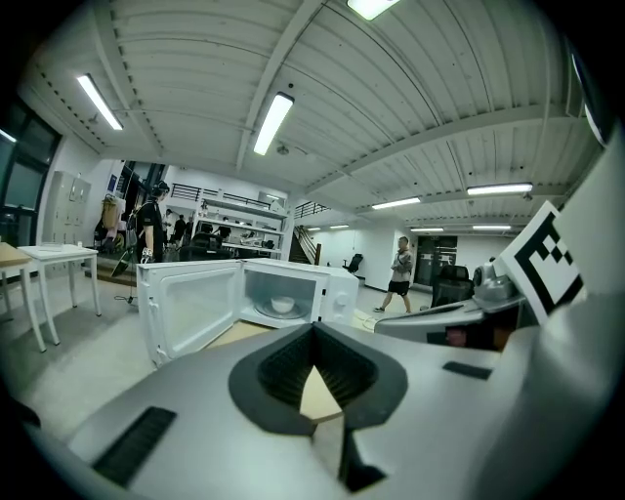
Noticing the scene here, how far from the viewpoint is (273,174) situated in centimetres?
339.3

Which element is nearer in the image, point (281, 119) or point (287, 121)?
point (281, 119)

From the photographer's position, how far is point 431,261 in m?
4.88

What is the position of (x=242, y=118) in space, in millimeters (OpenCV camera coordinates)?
(-1022, -1929, 1632)

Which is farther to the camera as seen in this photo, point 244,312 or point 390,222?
point 390,222

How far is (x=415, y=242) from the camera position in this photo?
17.355 ft

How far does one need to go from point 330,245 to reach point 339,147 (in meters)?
4.39

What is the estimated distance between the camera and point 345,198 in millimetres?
4343

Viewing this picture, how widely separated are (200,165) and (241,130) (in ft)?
5.17

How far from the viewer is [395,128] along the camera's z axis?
1.54m

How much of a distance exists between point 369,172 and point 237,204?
109.92 inches

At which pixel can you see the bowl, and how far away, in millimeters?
(282,305), 578 millimeters

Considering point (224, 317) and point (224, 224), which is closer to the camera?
point (224, 317)

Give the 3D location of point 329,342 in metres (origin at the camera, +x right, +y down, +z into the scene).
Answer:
(0.011, 0.058, 0.081)

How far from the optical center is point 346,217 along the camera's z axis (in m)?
5.51

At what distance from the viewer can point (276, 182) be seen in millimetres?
3595

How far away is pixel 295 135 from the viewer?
2.04 metres

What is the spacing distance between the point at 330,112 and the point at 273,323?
2343 millimetres
